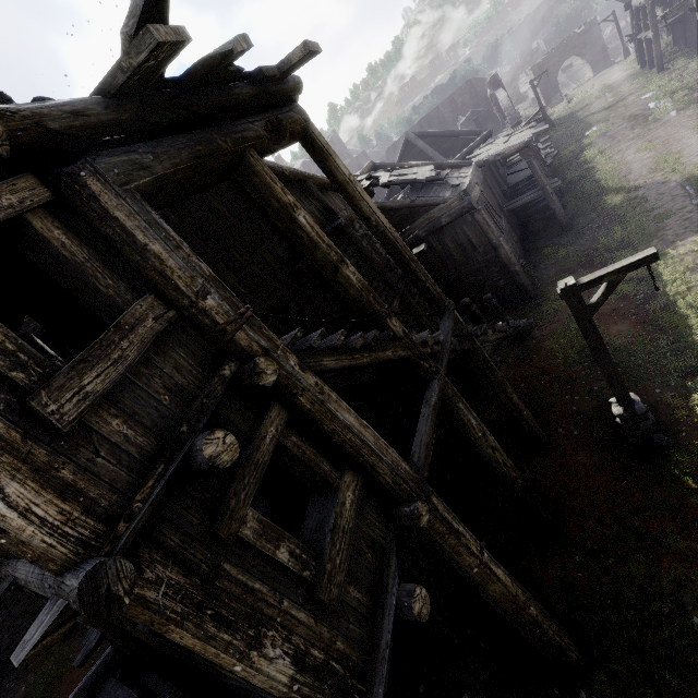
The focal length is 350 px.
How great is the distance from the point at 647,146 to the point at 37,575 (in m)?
27.3

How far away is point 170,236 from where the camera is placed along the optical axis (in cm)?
337

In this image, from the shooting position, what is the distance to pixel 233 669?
106 inches

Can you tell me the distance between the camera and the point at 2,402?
7.59ft

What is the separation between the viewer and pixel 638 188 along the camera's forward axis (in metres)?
16.2

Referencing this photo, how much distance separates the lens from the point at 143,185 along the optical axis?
3.36 metres

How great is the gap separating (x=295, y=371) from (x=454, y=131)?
1056 inches

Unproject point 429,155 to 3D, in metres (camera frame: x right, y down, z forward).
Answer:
(5.54, -13.38, 24.12)

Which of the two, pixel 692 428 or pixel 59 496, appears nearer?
pixel 59 496

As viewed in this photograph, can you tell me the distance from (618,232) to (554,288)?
126 inches

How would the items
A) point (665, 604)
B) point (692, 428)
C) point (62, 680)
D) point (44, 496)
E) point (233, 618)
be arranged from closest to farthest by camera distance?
point (44, 496), point (233, 618), point (665, 604), point (692, 428), point (62, 680)

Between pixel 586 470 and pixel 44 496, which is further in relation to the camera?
pixel 586 470

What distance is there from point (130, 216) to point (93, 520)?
8.20ft

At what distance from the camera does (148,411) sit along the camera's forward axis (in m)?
2.93

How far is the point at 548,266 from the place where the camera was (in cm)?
1644

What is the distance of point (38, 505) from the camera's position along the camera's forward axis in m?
2.19

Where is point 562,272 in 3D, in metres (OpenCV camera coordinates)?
(9.47, -3.42, 15.51)

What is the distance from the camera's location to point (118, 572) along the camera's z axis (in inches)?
83.8

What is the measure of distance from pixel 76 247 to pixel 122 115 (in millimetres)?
1397

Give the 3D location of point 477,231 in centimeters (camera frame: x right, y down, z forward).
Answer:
(534, -489, 1455)

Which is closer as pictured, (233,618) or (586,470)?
(233,618)

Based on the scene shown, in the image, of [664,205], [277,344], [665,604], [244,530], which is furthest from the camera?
[664,205]

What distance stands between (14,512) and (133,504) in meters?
0.63
